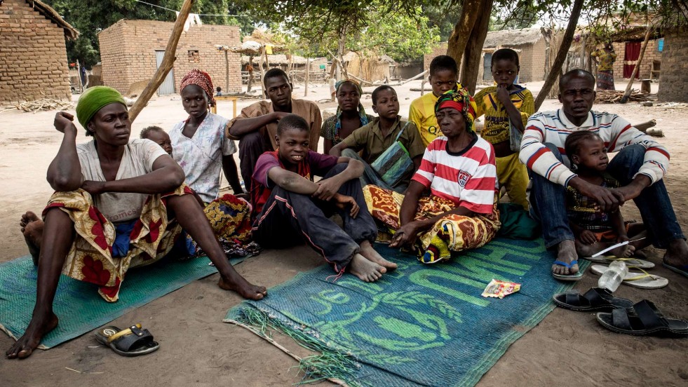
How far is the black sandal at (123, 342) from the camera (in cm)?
222.9
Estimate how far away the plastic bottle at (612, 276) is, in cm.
280.1
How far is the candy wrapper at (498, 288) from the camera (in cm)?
273.8
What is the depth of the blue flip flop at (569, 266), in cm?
283.4
